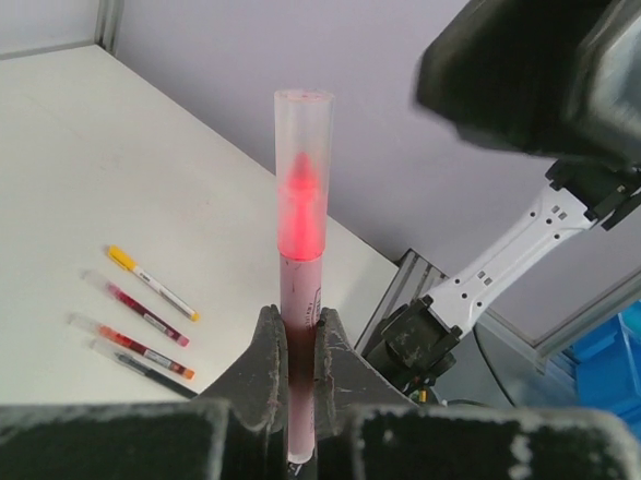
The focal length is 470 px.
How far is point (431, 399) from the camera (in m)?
0.65
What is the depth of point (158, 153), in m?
0.75
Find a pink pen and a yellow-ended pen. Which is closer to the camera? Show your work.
Pink pen: at (303, 106), depth ~ 9.6 cm
Yellow-ended pen: at (116, 253), depth ~ 57.7 cm
Compare the depths: 9.6 < 57.7
Closer: pink pen
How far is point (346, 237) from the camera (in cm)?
82.5
